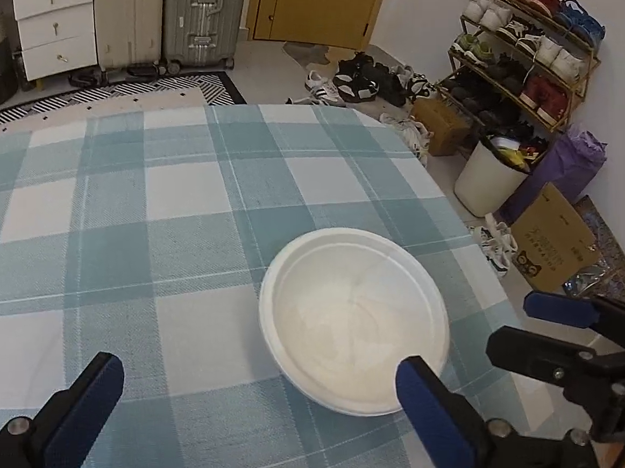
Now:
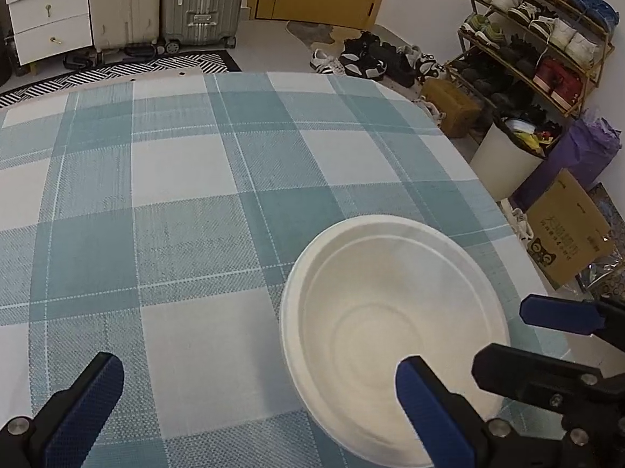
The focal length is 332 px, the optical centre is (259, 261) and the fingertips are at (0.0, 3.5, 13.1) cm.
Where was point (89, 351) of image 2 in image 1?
[113, 330]
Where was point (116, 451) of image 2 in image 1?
[131, 407]
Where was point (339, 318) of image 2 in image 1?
[308, 306]
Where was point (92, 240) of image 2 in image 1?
[114, 246]
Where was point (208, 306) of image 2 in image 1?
[206, 297]
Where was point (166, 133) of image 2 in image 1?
[173, 160]
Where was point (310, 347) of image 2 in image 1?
[285, 327]
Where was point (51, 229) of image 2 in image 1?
[80, 237]
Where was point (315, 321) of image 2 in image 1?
[288, 307]
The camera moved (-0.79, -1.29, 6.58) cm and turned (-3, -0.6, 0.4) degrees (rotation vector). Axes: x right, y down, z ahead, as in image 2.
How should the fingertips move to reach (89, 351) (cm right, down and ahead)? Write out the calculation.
Match in image 1: (113, 330)
Lens distortion: too large to triangulate
Depth by eye ≈ 18.4 cm
Right of the camera ≈ -10.8 cm
Down from the camera ≈ 5.7 cm
Offset = (right, down, depth) - fingertips = (-10.8, 5.7, 18.4) - (0.0, 3.5, 13.1) = (-10.8, 2.2, 5.3) cm
If I closed now, would that point be between the fingertips? no
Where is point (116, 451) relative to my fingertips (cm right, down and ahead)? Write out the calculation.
Match in image 1: (131, 407)
Lens distortion: too large to triangulate
Depth by eye ≈ 15.5 cm
Right of the camera ≈ -8.3 cm
Down from the camera ≈ 11.0 cm
Offset = (right, down, depth) - fingertips = (-8.3, 11.0, 15.5) - (0.0, 3.5, 13.1) = (-8.3, 7.5, 2.4) cm
If I closed now, would that point be between the fingertips? no
